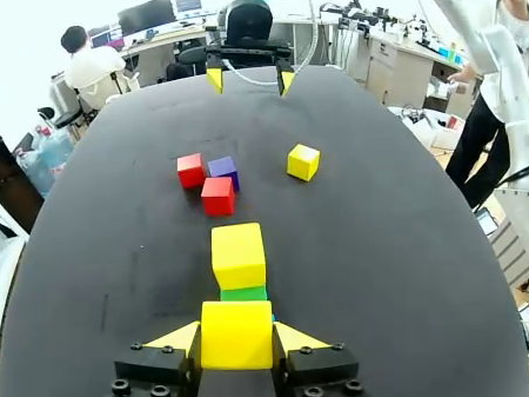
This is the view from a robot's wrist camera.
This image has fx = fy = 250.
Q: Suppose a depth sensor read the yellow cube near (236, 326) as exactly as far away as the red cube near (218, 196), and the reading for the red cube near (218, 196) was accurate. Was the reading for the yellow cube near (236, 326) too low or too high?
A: too high
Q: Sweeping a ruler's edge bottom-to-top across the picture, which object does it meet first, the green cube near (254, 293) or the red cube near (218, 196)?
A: the green cube
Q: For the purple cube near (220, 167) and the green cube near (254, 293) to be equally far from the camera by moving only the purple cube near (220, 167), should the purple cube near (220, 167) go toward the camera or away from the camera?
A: toward the camera
